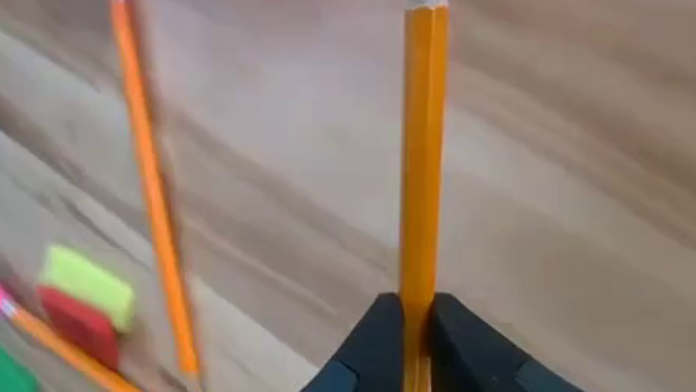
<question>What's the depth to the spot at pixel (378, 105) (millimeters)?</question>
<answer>about 173 mm</answer>
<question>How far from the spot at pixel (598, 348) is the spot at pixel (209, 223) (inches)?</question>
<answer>about 5.7 in</answer>
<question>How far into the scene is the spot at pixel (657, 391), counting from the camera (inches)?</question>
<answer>about 5.4 in</answer>
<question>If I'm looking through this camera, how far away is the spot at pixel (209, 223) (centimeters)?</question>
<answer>about 20.0 cm</answer>
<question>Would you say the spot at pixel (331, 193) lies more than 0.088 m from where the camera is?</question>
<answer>yes</answer>
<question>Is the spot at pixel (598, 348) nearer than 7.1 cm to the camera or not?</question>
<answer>no</answer>
